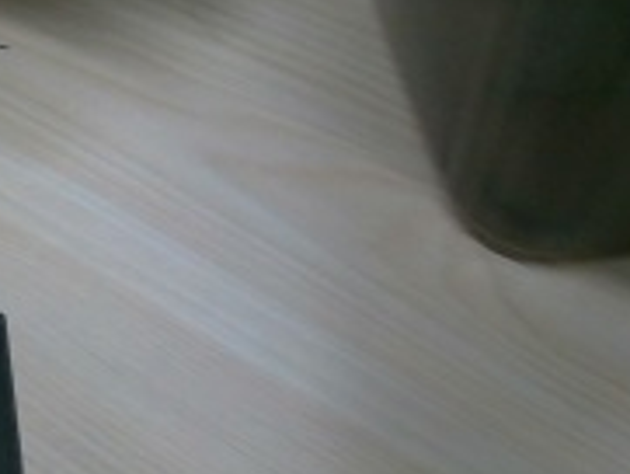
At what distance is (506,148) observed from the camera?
0.19 m

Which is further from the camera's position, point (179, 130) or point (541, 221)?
point (179, 130)

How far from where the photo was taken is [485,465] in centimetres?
17.8

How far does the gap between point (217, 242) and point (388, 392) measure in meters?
0.06

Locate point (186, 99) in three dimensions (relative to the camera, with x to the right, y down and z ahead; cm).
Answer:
(-4.2, -4.5, 25.1)

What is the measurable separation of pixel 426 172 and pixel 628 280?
2.65 inches

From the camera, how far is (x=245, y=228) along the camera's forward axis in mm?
218

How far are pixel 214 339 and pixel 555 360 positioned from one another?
89 millimetres

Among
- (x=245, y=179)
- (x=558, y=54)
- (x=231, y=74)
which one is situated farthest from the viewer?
(x=231, y=74)

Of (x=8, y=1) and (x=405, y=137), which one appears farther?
(x=8, y=1)

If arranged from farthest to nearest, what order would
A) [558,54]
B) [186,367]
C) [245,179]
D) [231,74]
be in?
[231,74]
[245,179]
[186,367]
[558,54]

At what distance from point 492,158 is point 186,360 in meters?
0.09

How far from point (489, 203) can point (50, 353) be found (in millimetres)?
122

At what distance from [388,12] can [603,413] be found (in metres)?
0.16

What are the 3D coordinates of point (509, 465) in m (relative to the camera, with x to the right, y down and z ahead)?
(0.047, 0.055, 0.179)

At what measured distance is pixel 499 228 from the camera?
8.46 inches

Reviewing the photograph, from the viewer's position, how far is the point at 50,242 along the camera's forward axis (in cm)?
20.8

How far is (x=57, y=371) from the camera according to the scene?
0.599ft

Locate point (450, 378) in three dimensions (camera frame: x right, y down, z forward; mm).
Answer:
(35, 36, 193)

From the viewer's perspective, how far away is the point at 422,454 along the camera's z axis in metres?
0.18

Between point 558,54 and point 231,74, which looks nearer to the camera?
point 558,54

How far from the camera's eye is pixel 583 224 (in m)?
0.21

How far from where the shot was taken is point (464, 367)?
0.20 meters
